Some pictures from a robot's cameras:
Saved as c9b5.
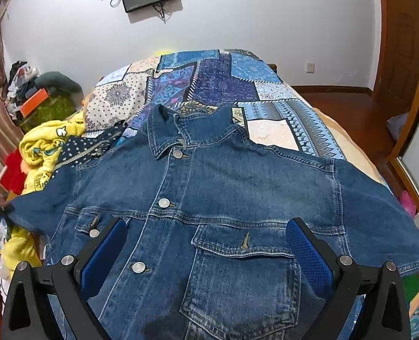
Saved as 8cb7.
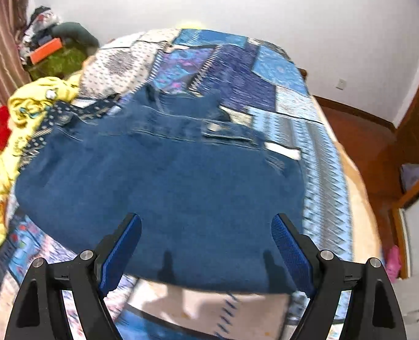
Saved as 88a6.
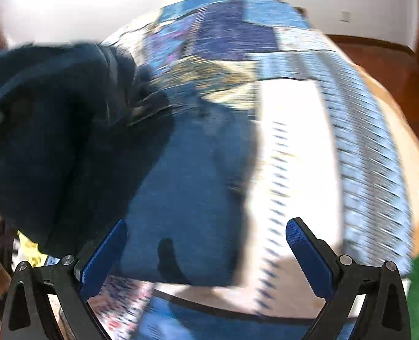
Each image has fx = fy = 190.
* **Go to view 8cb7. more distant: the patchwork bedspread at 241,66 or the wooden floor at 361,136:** wooden floor
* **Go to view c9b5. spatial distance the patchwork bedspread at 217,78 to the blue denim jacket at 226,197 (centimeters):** 45.4
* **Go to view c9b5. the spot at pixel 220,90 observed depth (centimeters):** 54.9
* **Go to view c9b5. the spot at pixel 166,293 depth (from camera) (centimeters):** 16.1
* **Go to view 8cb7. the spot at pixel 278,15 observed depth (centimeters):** 92.0
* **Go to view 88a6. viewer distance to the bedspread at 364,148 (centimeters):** 15.1
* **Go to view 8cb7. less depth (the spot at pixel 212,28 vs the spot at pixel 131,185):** spot at pixel 131,185
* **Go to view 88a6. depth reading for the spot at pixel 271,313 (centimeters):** 11.0
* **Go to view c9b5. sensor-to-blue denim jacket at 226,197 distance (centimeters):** 26.6
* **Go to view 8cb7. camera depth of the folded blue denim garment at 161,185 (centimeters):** 24.4
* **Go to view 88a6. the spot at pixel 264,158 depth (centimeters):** 19.1
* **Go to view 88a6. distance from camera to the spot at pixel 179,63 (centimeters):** 33.3
